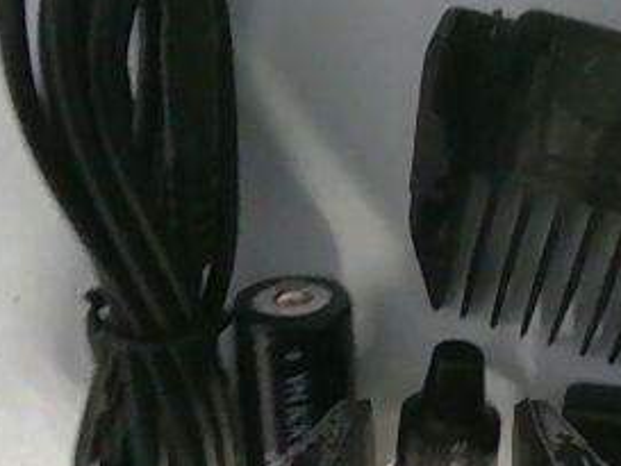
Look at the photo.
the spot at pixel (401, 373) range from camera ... 15.8 cm.
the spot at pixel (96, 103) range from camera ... 13.0 cm.
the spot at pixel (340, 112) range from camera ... 14.6 cm.
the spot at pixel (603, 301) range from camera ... 13.5 cm.
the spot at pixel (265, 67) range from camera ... 14.8 cm.
